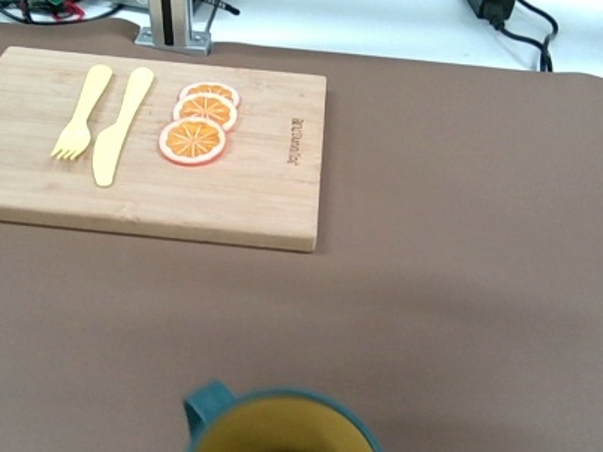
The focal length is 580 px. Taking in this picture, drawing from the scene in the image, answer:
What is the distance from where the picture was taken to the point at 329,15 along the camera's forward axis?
2.501 ft

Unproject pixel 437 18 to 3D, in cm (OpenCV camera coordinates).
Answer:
(17.5, -26.6, 78.3)

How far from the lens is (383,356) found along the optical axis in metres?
0.374

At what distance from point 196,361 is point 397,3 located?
0.617 m

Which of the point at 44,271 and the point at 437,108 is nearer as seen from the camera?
the point at 44,271

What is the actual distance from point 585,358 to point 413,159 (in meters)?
0.229

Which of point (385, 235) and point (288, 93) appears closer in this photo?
point (385, 235)

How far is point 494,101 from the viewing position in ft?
2.039

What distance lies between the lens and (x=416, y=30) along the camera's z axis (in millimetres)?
752

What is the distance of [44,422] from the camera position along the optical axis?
31.9cm

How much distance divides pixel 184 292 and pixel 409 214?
0.194m

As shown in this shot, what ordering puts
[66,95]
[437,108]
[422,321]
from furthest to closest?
[437,108] > [66,95] > [422,321]

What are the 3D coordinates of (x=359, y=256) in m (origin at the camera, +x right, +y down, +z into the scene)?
(0.044, 0.024, 0.439)

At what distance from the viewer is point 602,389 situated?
368 millimetres

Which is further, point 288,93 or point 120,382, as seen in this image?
point 288,93

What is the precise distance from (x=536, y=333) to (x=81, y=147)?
37.8 cm

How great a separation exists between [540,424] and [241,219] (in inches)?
9.69

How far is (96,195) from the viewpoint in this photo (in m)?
0.444

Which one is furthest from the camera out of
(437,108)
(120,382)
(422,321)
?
(437,108)

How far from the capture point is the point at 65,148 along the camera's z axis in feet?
1.557

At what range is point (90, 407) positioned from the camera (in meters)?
0.329

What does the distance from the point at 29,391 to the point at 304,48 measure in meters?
0.497

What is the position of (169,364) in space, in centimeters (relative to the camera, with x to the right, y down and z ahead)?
(-8.3, 8.7, 35.6)
